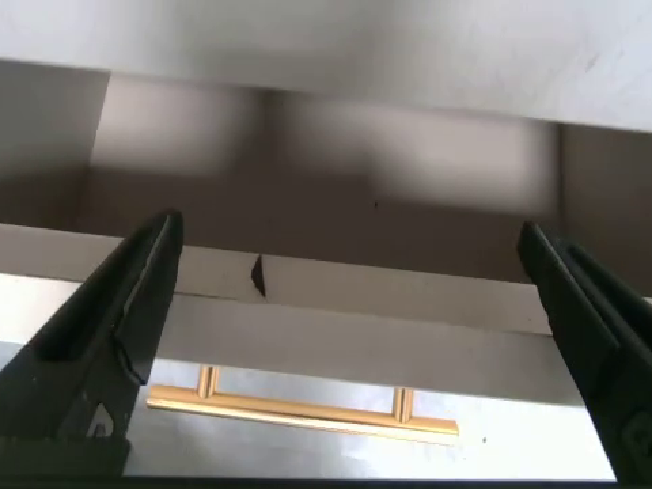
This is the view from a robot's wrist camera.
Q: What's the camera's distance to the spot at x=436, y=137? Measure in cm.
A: 32.1
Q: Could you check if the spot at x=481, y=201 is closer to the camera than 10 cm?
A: no
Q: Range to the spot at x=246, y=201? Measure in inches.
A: 12.3
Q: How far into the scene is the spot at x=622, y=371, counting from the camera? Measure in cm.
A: 8.9
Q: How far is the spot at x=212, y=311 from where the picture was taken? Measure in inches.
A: 5.0
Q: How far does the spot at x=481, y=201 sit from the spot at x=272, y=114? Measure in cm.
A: 16.2
